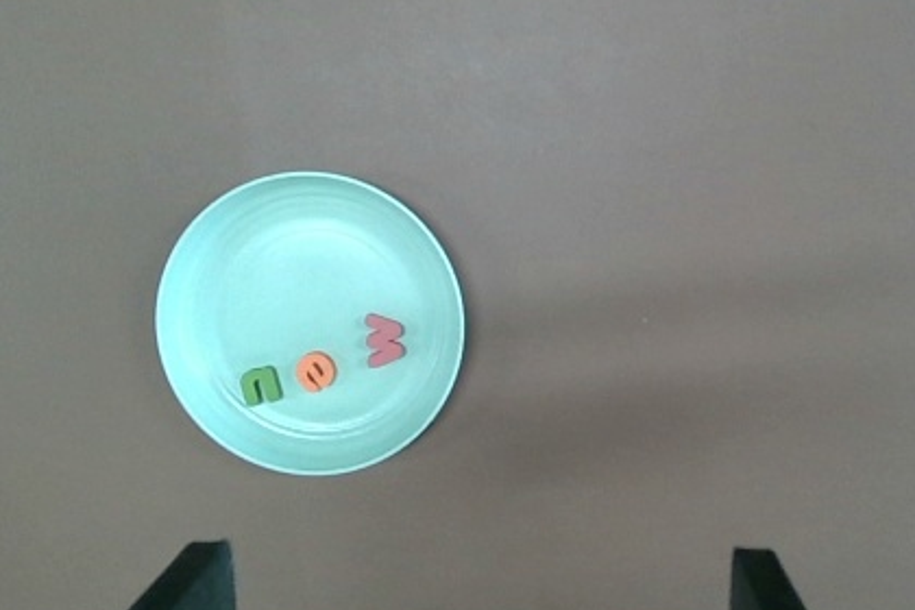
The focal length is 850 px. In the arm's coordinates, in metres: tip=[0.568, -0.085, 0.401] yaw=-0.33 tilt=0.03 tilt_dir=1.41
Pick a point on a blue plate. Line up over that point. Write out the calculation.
Blue plate: pixel (310, 299)
Going straight down, the gripper lands at: (527, 298)
Gap right in the picture ≈ -0.144 m
Gap up in the picture ≈ 0.000 m
Picture right, in the arm's axes = (cos(yaw), sin(yaw)) = (cos(-0.33), sin(-0.33)) = (0.946, -0.324)
Picture up, in the arm's axes = (-sin(yaw), cos(yaw)) = (0.324, 0.946)
Move = gap right × picture right + gap up × picture up = -0.144 × (0.946, -0.324) + 0.000 × (0.324, 0.946) = (-0.136, 0.047) m
Goal = tip + move = (0.568, -0.085) + (-0.136, 0.047) = (0.432, -0.038) m
Length of the move = √((-0.136)² + 0.047²) = 0.144 m
Lined up before the move (within 0.02 m)? 0.144 ≥ 0.02, so no
